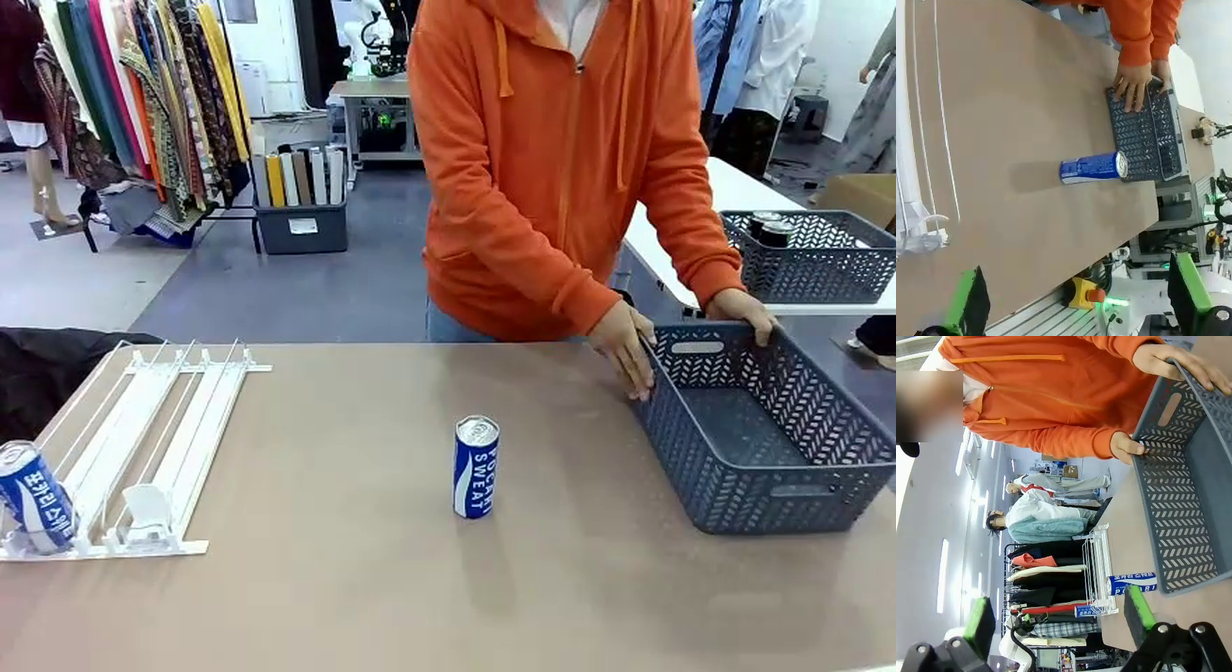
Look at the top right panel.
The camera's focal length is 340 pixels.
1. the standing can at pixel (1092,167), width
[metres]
Probably around 0.05 m.
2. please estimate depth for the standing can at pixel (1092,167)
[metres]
I'd estimate 0.66 m.
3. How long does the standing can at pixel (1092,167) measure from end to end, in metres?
That's around 0.14 m.
